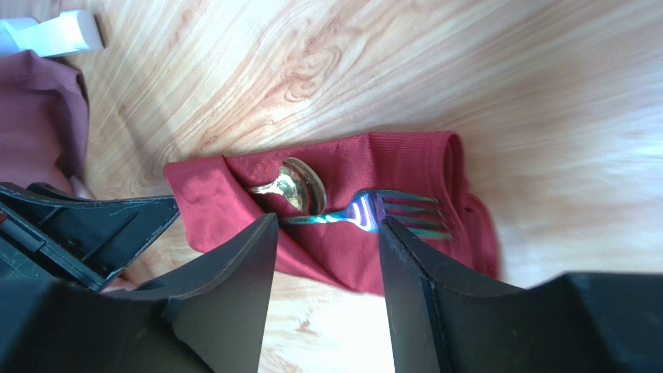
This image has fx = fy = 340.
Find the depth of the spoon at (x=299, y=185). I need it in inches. roughly 7.0 inches
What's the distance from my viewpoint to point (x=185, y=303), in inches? roughly 2.4 inches
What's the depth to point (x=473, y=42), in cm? roughly 12.9 centimetres
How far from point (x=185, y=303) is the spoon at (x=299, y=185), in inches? roughly 4.7 inches
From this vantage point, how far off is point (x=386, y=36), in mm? roughly 148 millimetres
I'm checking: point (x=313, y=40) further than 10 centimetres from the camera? yes
